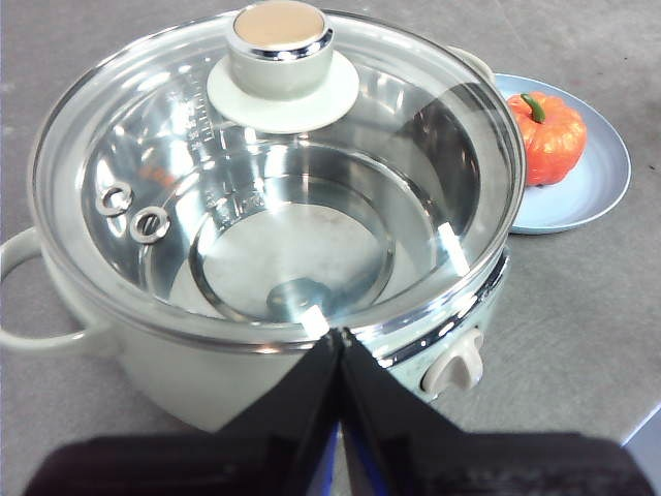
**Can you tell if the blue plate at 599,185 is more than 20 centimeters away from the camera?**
Yes.

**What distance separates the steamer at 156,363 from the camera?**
About 20.1 centimeters.

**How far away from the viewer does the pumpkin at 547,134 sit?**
About 37.0 centimeters.

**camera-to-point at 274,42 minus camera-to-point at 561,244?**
About -19.1 centimeters.

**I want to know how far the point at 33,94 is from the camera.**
About 48.2 centimeters.

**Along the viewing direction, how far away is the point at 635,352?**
About 32.5 centimeters.

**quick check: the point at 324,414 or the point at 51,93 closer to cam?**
The point at 324,414.

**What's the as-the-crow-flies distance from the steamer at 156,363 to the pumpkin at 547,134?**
About 32.6 centimeters.

